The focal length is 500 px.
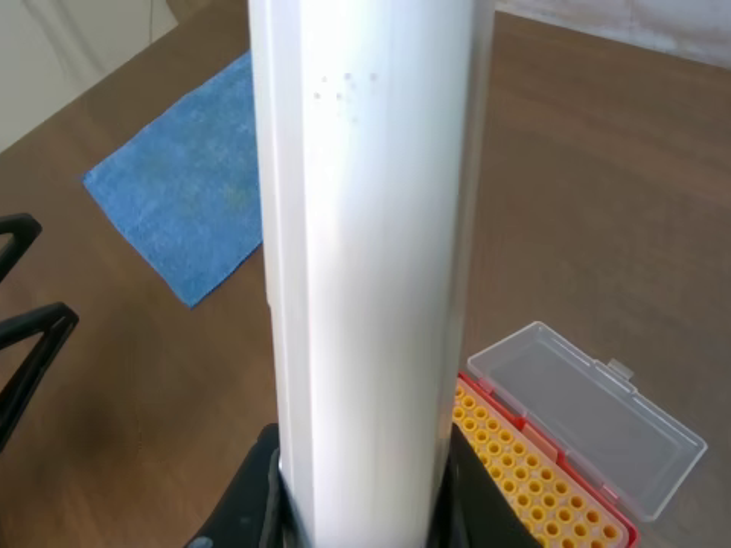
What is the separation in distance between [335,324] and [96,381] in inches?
18.24

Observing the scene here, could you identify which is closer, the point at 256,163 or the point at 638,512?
the point at 638,512

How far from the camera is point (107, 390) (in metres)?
0.44

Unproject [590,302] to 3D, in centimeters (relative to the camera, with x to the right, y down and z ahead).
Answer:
(16.5, 2.1, 36.7)

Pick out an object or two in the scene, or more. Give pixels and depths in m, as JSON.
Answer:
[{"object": "tip box", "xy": [542, 480], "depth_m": 0.258}]

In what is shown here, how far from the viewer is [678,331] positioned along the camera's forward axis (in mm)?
339

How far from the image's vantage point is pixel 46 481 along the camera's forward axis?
1.328 feet

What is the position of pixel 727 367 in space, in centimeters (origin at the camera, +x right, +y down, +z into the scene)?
(23.1, 6.0, 31.9)

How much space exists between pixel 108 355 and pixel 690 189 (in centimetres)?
52.0

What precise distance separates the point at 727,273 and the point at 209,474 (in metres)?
0.40

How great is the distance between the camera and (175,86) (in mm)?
687

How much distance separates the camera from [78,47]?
4.373 feet

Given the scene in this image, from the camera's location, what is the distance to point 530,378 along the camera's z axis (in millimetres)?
347

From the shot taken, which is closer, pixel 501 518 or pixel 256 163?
pixel 501 518

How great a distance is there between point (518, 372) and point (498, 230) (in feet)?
0.42

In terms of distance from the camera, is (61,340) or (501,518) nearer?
(501,518)

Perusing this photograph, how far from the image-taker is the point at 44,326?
0.24m

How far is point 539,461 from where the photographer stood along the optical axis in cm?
26.3
